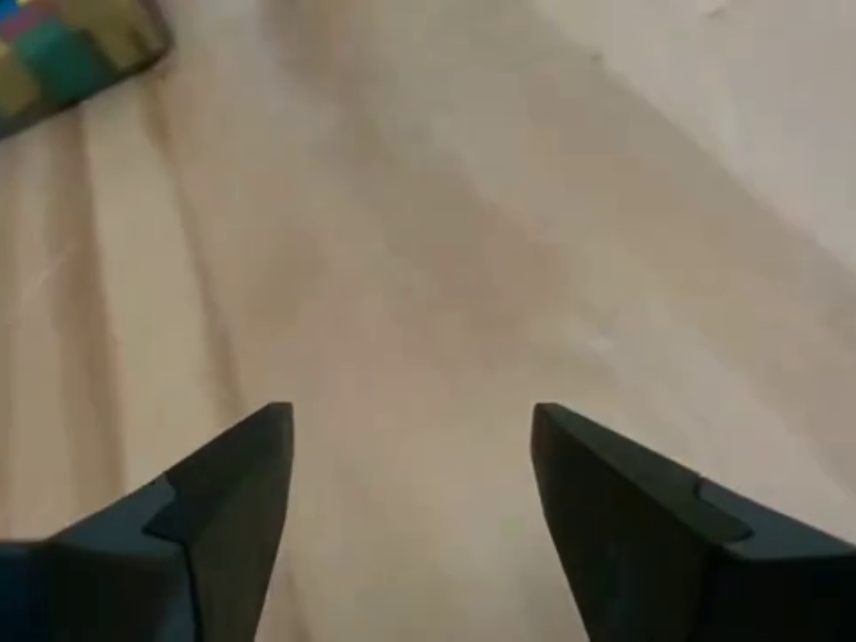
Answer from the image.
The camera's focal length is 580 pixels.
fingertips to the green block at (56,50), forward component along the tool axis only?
About 26.4 cm
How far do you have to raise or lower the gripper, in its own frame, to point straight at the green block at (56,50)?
Up 8.7 cm
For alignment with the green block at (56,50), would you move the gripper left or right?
Left
